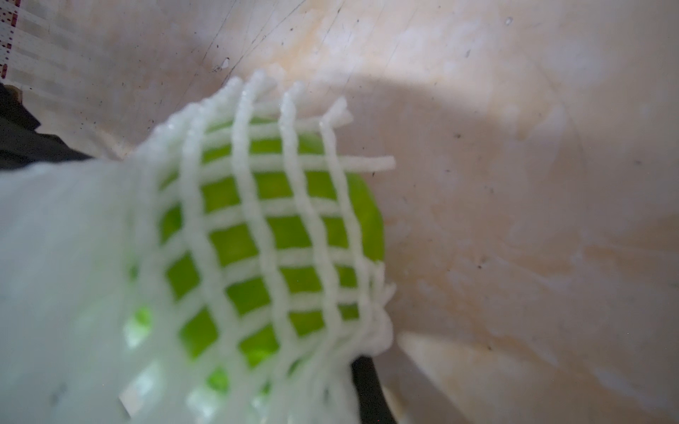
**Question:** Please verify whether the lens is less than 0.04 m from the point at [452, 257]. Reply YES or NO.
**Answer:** NO

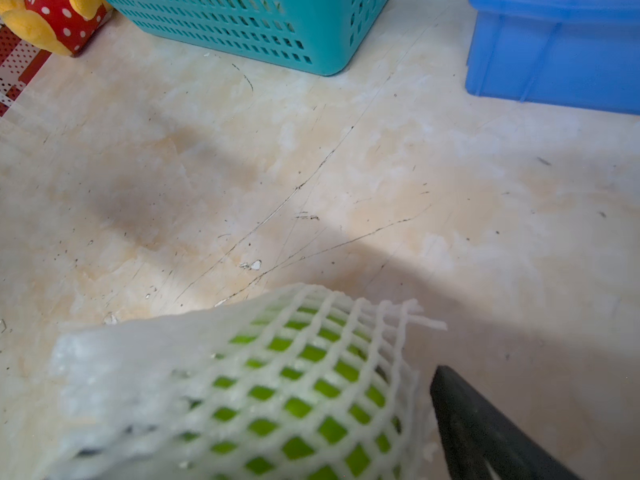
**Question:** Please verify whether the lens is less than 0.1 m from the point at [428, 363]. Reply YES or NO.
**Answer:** NO

